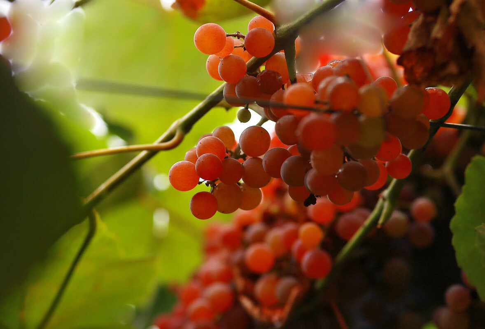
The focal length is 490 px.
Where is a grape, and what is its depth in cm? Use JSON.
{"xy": [316, 132], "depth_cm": 17.1}
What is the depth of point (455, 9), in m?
0.163
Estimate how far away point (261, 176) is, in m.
0.205
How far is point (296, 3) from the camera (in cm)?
22.3
